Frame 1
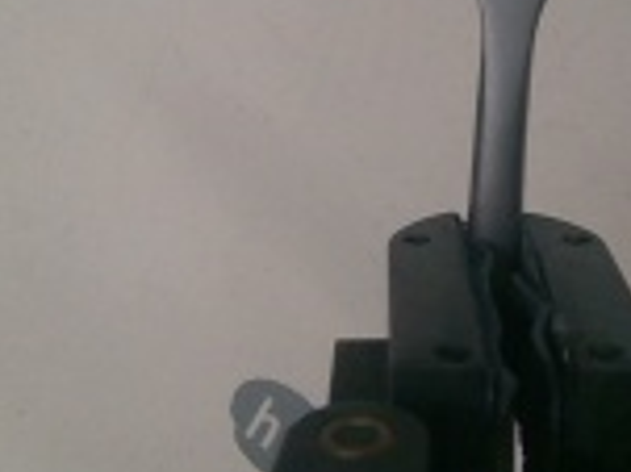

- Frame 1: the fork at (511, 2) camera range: 9.3 cm.
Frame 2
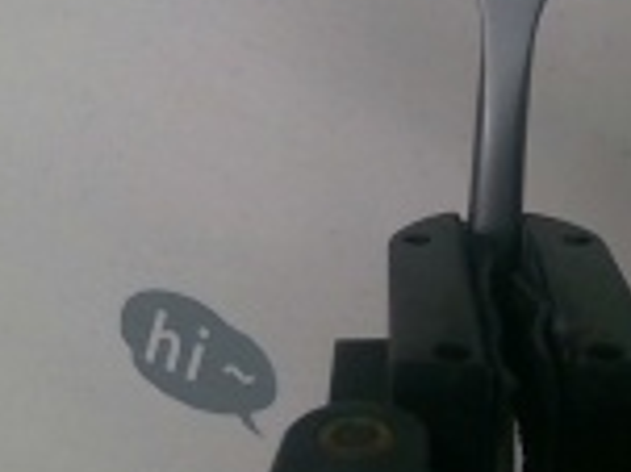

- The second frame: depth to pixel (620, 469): 7.5 cm.
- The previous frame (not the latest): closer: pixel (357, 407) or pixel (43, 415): Pixel (357, 407).
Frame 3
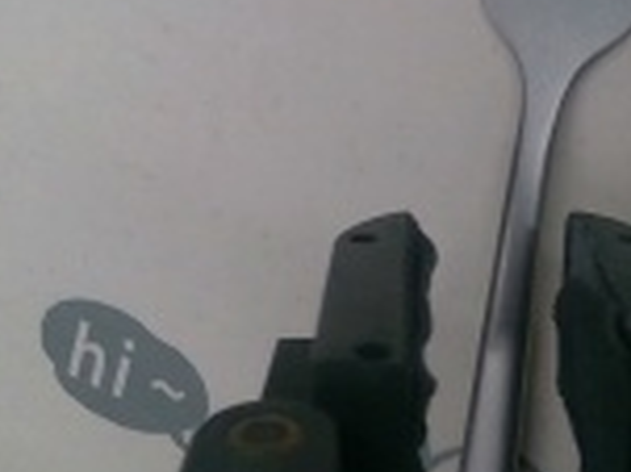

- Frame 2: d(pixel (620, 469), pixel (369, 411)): 2.2 cm.
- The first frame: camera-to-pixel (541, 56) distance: 19.3 cm.
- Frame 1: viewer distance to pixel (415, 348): 7.8 cm.
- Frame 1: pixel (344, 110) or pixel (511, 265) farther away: Pixel (344, 110).
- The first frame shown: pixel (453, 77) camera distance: 20.0 cm.
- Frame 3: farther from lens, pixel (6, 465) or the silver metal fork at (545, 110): Pixel (6, 465).
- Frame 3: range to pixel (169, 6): 14.3 cm.
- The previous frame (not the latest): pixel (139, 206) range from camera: 16.8 cm.
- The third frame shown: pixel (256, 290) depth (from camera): 14.4 cm.
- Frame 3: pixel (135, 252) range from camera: 15.1 cm.
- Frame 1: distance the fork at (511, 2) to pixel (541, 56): 10.5 cm.
